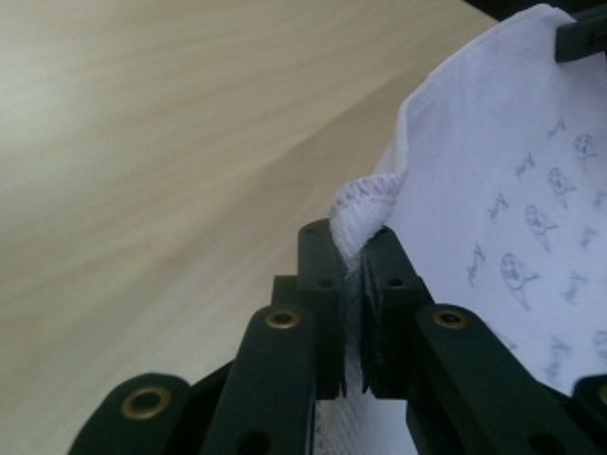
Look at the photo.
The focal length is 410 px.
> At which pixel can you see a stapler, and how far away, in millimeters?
There isn't a stapler in this view.
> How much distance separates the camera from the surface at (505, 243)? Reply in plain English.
Relative to the camera, the surface at (505, 243) sits at a depth of 239 mm.
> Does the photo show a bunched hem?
Yes.
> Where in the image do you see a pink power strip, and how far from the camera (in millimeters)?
I can't find the pink power strip in this picture.
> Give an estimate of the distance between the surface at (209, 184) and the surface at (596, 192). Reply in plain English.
Going straight from the surface at (209, 184) to the surface at (596, 192) covers 258 mm.
